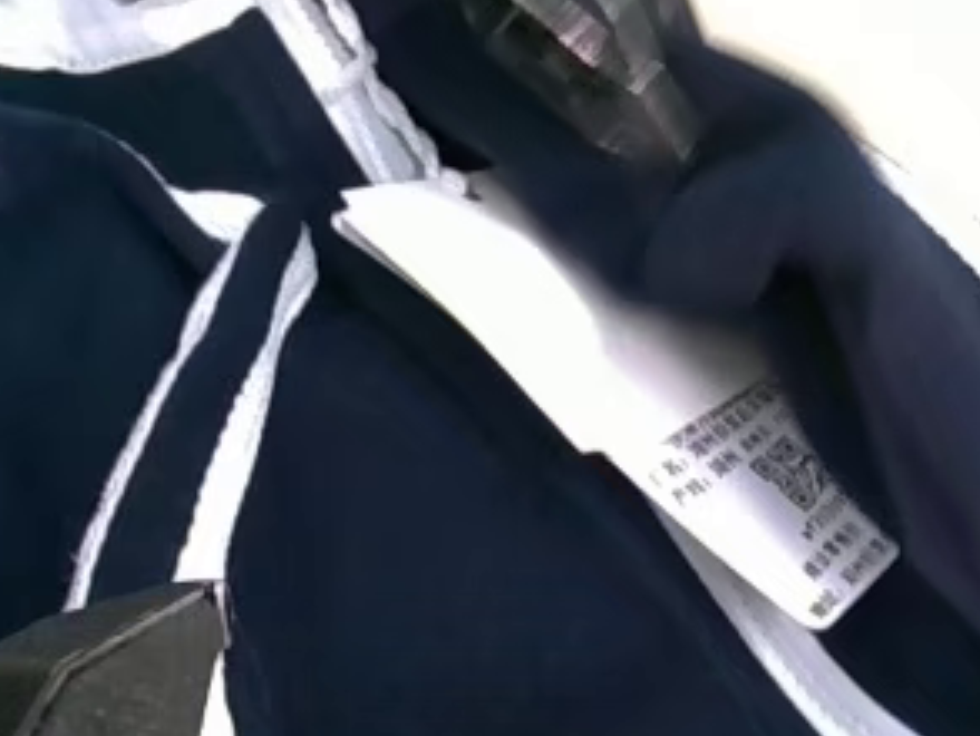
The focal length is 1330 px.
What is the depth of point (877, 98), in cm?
36.3
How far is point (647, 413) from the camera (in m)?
0.232
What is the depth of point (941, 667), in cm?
22.7
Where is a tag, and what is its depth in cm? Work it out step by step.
Position in the image: (663, 396)
Endpoints: (399, 185), (884, 570)
Span in the image = sqrt((884 - 399)^2 + (570 - 185)^2) = 619 px
Actual span: about 11.0 cm
Distance from the camera = focal length * actual span / span in the image = 1330 * 11.0 / 619 = 23.6 cm
